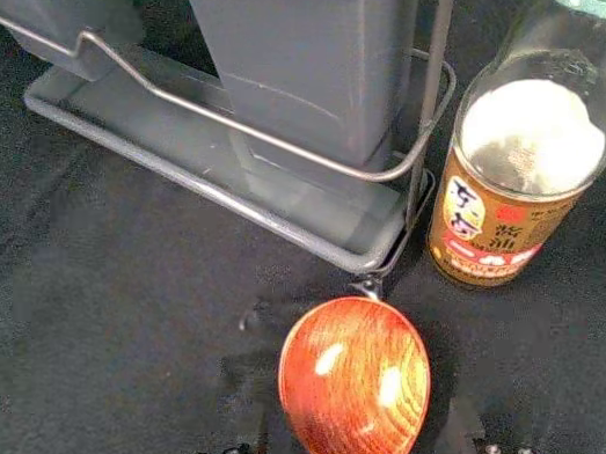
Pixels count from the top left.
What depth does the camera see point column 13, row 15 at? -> 21.9 centimetres
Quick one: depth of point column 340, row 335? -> 18.7 centimetres
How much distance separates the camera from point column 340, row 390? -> 18.3 centimetres
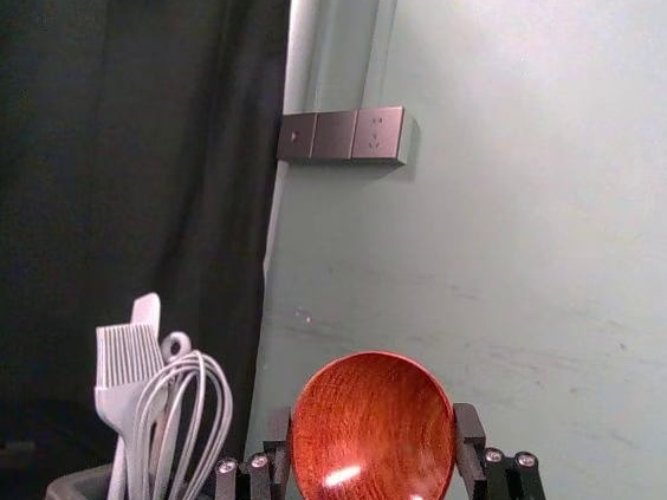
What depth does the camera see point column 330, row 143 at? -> 80.9 centimetres
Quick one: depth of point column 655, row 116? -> 57.9 centimetres
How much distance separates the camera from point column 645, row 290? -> 56.8 centimetres
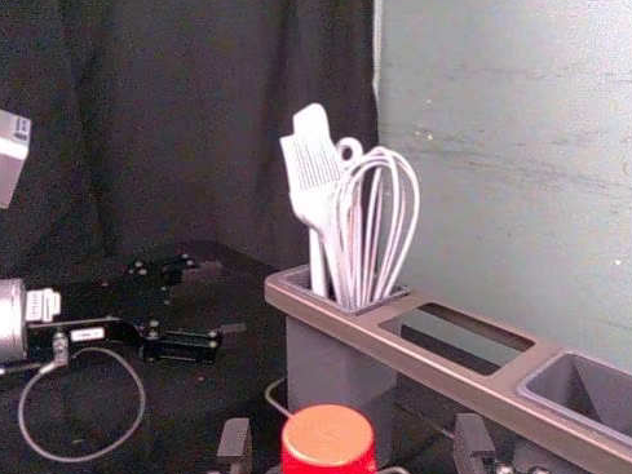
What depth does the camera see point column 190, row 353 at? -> 36.2 centimetres
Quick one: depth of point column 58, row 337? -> 34.4 centimetres
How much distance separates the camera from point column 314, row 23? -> 83.5 centimetres
